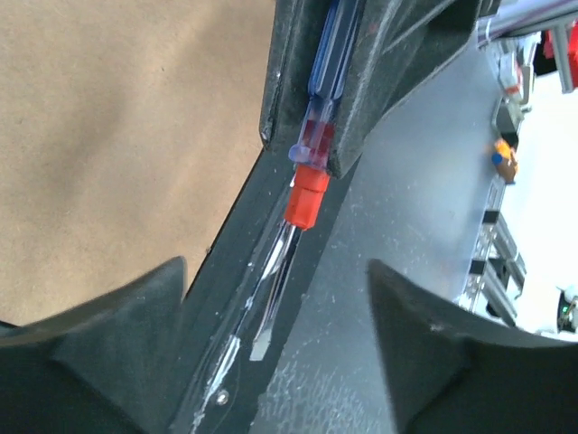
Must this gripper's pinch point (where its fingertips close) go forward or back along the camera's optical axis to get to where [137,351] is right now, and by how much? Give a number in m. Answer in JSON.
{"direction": "back", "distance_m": 0.049}

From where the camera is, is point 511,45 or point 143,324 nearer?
point 143,324

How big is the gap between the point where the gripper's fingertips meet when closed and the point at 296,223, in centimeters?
2.9

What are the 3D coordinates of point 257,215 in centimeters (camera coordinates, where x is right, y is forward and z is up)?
(-3.1, 31.9, 0.5)

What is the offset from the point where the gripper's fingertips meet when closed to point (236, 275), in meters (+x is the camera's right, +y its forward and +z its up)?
(-0.041, 0.156, -0.028)

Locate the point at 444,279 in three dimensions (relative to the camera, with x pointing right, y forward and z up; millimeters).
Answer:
(257, 594, -98)

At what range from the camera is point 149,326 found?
0.357ft

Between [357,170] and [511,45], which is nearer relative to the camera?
[357,170]

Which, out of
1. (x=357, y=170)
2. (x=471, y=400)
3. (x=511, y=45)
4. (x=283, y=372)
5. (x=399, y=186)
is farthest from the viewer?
(x=511, y=45)

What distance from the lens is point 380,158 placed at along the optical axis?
446mm

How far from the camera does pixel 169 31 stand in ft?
0.81

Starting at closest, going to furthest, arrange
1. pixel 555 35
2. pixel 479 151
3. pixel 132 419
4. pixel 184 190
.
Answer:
1. pixel 132 419
2. pixel 184 190
3. pixel 479 151
4. pixel 555 35

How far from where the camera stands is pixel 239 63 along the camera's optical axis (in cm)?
28.7

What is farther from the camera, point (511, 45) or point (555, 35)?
point (555, 35)

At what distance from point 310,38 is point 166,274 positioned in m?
0.09

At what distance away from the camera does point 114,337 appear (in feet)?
0.29

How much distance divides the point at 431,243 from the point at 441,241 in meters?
0.03

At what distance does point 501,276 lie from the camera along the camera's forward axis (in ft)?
2.56

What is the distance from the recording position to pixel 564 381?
45 millimetres

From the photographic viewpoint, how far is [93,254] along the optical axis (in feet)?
0.72

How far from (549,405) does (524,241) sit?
0.97 metres

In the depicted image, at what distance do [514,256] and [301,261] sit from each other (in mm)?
629

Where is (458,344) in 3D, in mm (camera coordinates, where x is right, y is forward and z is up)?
(31, 66, -23)

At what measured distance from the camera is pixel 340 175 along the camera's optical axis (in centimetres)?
11.5

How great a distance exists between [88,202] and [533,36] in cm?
109.7

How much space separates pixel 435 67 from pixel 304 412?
0.36 metres

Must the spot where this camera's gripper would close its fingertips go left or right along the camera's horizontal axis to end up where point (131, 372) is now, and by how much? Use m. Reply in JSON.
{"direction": "left", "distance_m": 0.038}
